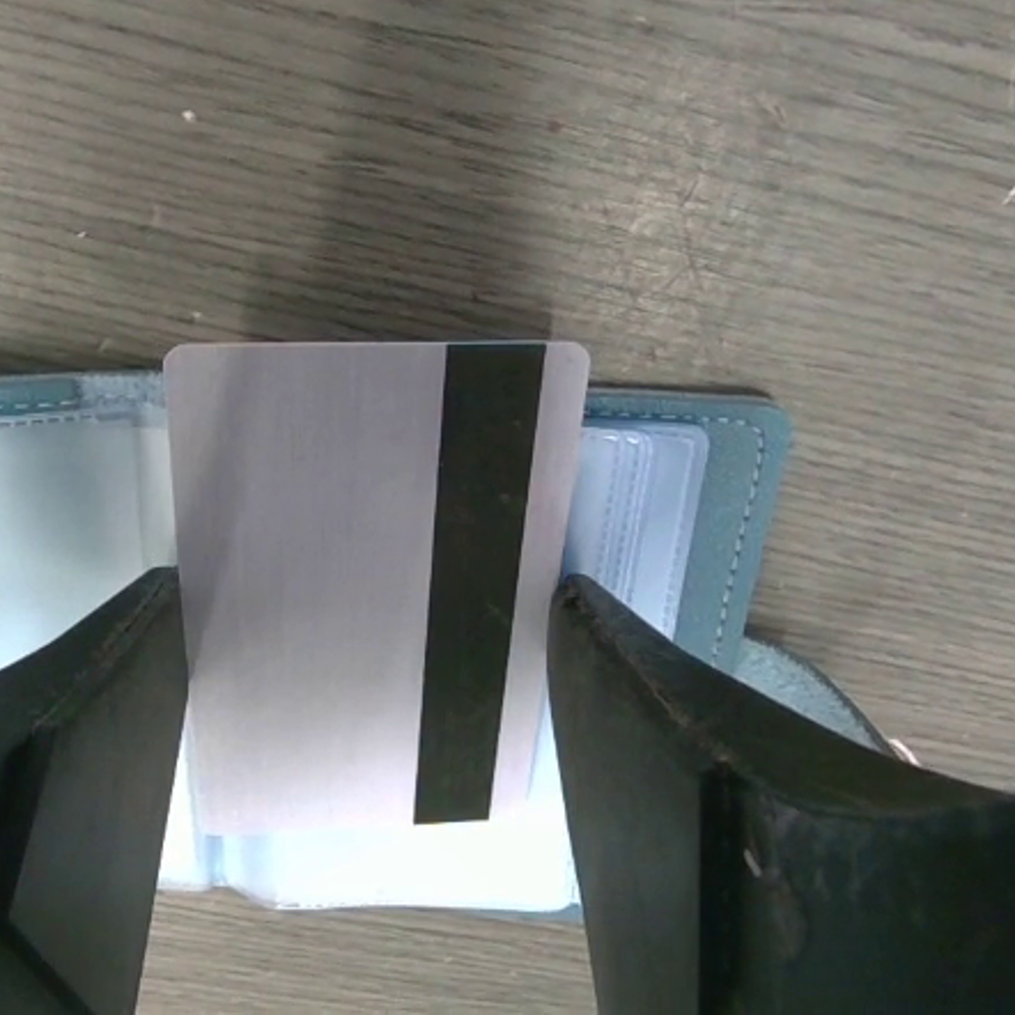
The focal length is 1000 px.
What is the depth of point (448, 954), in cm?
20.1
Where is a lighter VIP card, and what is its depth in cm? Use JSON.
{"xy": [373, 458], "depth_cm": 13.2}
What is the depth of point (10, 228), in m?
0.129
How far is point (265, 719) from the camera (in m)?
0.148
